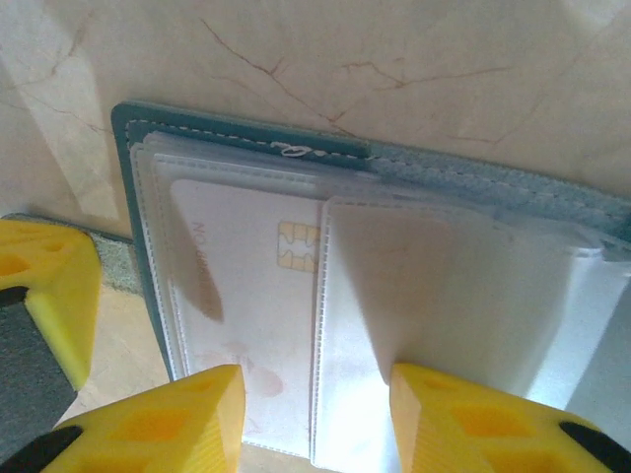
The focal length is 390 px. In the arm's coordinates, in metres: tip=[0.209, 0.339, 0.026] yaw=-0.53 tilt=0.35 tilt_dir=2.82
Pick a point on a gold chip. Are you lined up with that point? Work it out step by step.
Gold chip: at (293, 241)
Where the gripper would land: (320, 375)
Offset right in the picture ≈ -0.006 m
Offset up in the picture ≈ 0.037 m
Picture right, in the arm's axes = (cos(yaw), sin(yaw)) = (cos(-0.53), sin(-0.53)) = (0.863, -0.506)
Picture up, in the arm's axes = (-sin(yaw), cos(yaw)) = (0.506, 0.863)
Move = offset right · picture right + offset up · picture up = -0.006 · (0.863, -0.506) + 0.037 · (0.506, 0.863) = (0.014, 0.035) m
Goal = tip + move = (0.209, 0.339) + (0.014, 0.035) = (0.223, 0.374) m
Distance to move = √(0.014² + 0.035²) = 0.038 m
Lined up (within 0.02 m)? 0.038 ≥ 0.02, so no
